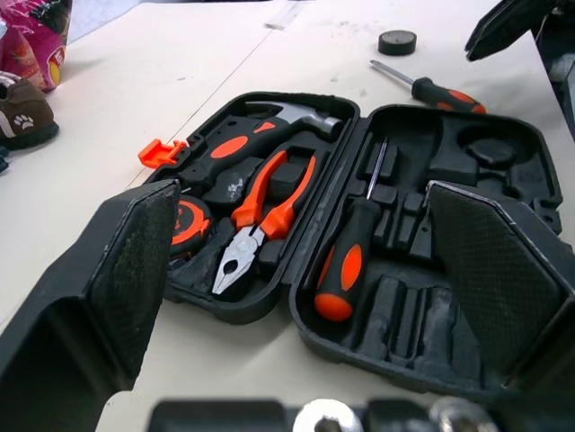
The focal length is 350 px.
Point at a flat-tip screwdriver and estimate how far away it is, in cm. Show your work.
Position in the image: (437, 96)
Edges: (422, 100), (431, 79)
Size in the image = √((431 - 422)² + (100 - 79)²) = 23 px
True size ≈ 2.5 cm
Depth = focal length · true size / size in the image = 350 · 2.5 / 23 = 38.0 cm
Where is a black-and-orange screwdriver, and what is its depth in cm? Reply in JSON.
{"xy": [342, 276], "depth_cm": 20.5}
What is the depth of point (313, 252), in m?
0.220
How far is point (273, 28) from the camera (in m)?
0.600
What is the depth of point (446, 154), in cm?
28.1
